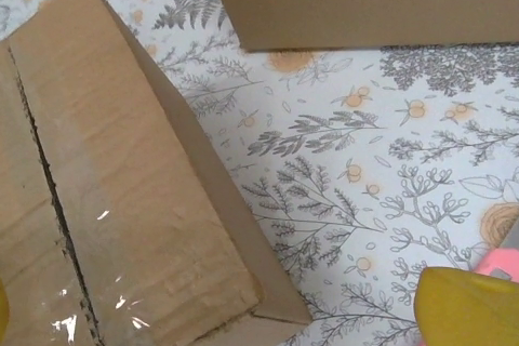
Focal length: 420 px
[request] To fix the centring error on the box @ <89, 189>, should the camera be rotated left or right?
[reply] Left
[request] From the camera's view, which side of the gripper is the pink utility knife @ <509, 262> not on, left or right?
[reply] Left
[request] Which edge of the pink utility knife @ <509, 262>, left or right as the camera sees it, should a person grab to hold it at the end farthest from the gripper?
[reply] Right
